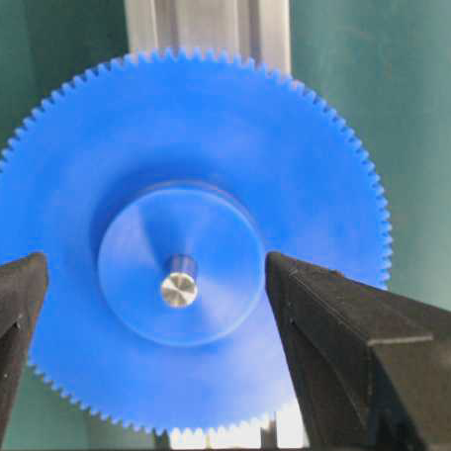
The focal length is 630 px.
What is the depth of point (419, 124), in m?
0.27
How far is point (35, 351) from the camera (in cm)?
24.7
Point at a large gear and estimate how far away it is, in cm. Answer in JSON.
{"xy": [209, 158], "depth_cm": 22.2}
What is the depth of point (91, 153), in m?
0.22
